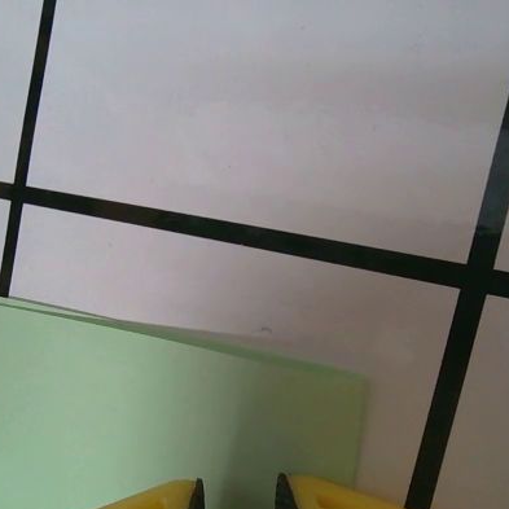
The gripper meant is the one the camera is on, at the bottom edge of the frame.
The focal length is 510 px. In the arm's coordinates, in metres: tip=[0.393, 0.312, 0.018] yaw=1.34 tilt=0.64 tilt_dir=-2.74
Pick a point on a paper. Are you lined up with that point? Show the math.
Paper: at (88, 411)
Where the gripper would land if it went straight down: (250, 498)
Gap right in the image ≈ -0.037 m
Gap up in the image ≈ 0.015 m
Image right, in the arm's axes = (cos(yaw), sin(yaw)) = (cos(1.34), sin(1.34)) = (0.229, 0.973)
Image up, in the arm's axes = (-sin(yaw), cos(yaw)) = (-0.973, 0.229)
Move = gap right * image right + gap up * image up = -0.037 * (0.229, 0.973) + 0.015 * (-0.973, 0.229) = (-0.023, -0.033) m
Goal = tip + move = (0.393, 0.312) + (-0.023, -0.033) = (0.370, 0.279) m
Length of the move = sqrt((-0.023)^2 + (-0.033)^2) = 0.040 m
Lined up (within 0.02 m)? 0.040 >= 0.02, so no
